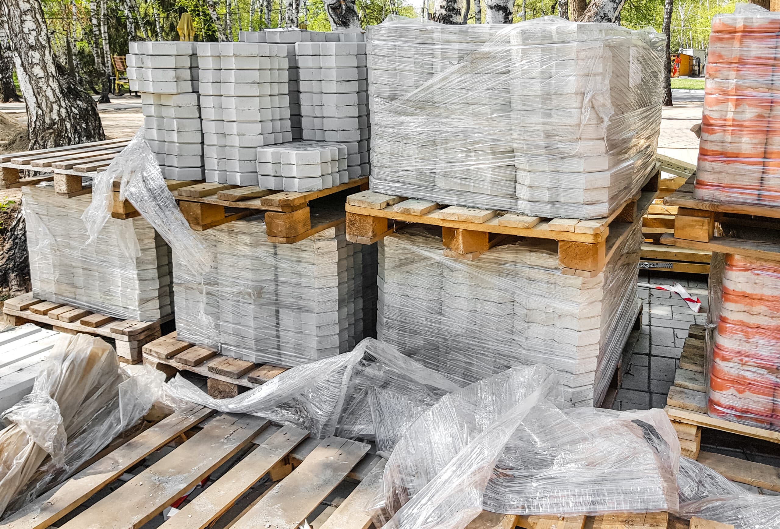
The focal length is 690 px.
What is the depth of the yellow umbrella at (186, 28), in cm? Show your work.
Edge pixels: (183, 13), (190, 41)
Actual span: about 21.7 cm
Span in the image = sqrt((190 - 183)^2 + (41 - 13)^2) = 29 px
Depth = focal length * actual span / span in the image = 690 * 21.7 / 29 = 516.3 cm
